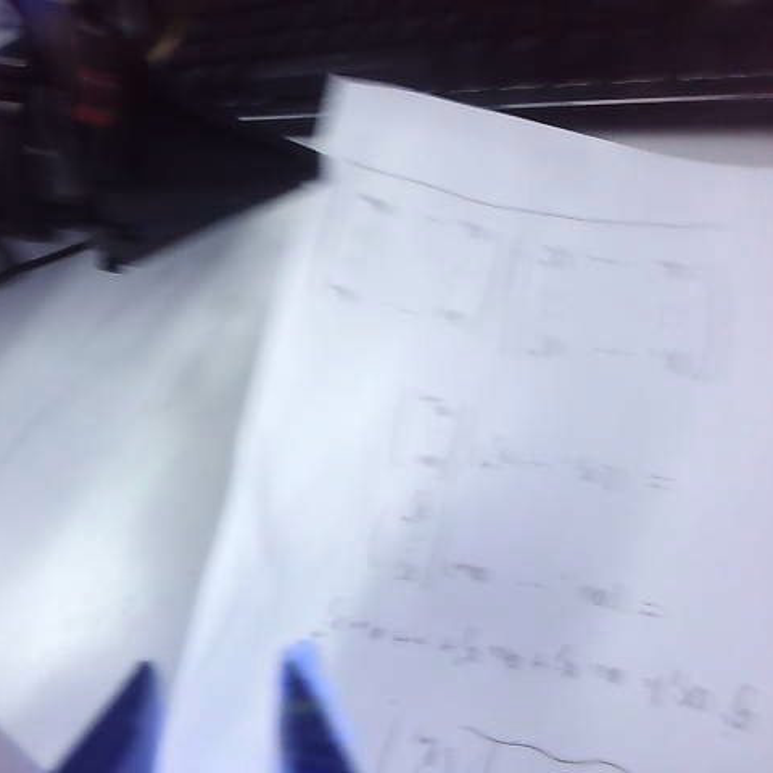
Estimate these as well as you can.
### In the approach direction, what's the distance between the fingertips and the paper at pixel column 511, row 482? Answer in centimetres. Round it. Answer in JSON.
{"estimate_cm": 15}

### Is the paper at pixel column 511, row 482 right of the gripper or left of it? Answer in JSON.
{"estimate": "right"}

